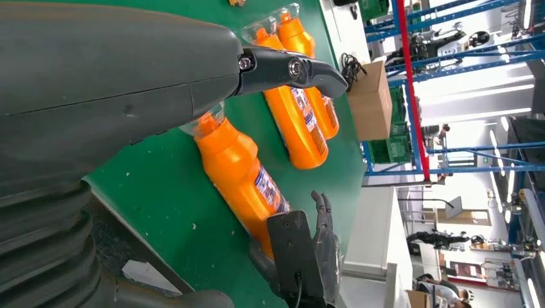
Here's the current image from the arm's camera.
sensor-to-surface at column 210, row 285 distance - 40.5 centimetres.
